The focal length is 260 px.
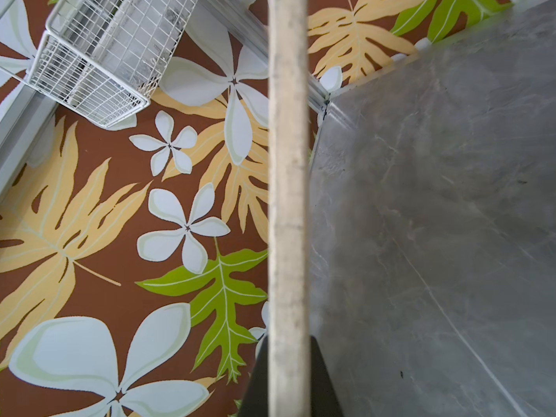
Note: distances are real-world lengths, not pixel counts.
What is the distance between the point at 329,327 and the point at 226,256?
21.6cm

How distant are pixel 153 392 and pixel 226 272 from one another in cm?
19.1

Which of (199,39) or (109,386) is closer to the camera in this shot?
(109,386)

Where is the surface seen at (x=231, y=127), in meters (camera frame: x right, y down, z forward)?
(-0.086, -0.144, 0.498)

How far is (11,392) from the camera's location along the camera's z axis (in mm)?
317

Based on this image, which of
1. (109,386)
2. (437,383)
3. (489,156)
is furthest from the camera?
(109,386)

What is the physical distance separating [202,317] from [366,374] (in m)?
0.27

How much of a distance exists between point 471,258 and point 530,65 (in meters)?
0.22

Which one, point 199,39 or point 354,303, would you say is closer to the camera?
point 354,303

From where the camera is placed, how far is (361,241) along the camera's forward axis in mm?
383

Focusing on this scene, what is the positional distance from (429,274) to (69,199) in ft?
1.48

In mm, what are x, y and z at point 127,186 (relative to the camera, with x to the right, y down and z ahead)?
(-217, -30, 392)

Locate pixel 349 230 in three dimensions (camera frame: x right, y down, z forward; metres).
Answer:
(0.112, 0.031, 0.406)

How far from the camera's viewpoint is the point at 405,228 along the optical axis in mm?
336

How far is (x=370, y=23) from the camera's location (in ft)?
1.44

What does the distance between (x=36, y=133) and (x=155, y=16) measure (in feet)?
0.61

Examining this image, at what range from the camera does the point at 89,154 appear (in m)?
0.36

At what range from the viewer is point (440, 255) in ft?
0.96

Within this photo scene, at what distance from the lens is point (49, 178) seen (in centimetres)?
33.8

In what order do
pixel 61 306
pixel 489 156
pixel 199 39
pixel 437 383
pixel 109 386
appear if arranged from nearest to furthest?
pixel 437 383 < pixel 489 156 < pixel 61 306 < pixel 109 386 < pixel 199 39

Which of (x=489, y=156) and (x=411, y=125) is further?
(x=411, y=125)

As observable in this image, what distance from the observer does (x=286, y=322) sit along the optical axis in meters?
0.05

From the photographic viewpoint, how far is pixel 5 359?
0.31 m
